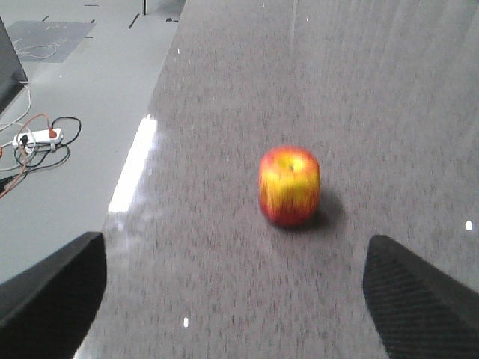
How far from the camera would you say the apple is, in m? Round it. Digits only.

0.35

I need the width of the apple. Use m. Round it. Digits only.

0.06

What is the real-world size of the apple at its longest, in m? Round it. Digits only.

0.08

